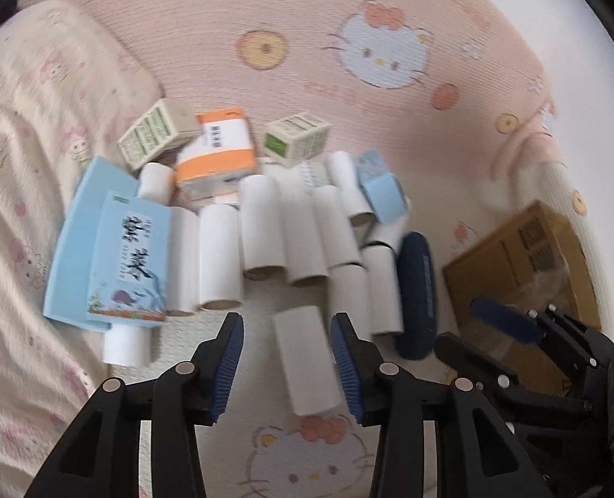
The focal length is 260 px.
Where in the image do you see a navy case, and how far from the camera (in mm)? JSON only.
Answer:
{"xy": [415, 293], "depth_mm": 264}

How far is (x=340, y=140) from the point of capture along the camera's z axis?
15.88 inches

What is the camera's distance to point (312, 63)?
0.300m

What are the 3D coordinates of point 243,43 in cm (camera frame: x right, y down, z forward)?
(-7.8, -27.3, 25.3)

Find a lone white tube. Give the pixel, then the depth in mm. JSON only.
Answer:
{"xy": [305, 360], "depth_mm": 208}

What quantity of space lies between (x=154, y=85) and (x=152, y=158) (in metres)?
0.121

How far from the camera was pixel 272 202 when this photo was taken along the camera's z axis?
25.9 cm

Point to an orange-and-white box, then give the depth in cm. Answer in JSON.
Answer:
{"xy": [216, 151], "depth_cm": 24.6}

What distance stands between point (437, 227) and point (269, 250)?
12.26 inches

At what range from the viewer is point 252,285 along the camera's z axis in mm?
258

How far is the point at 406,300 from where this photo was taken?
10.60 inches

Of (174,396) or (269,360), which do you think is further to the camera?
(269,360)

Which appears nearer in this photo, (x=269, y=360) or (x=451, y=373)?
(x=269, y=360)

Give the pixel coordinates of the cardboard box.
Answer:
(523, 251)

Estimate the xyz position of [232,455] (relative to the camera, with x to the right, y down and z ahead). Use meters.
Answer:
(-0.065, 0.190, 0.174)

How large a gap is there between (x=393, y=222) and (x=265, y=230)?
16.2 cm

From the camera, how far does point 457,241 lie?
1.342 feet

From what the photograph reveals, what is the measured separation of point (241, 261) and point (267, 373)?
0.110 m

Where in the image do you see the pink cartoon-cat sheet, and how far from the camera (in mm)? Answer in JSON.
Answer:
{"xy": [296, 461], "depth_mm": 188}

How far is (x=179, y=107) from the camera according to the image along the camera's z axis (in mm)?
212

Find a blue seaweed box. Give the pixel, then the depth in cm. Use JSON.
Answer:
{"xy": [130, 260], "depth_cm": 15.0}

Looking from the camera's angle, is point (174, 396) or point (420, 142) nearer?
point (174, 396)

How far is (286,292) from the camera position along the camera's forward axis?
268mm
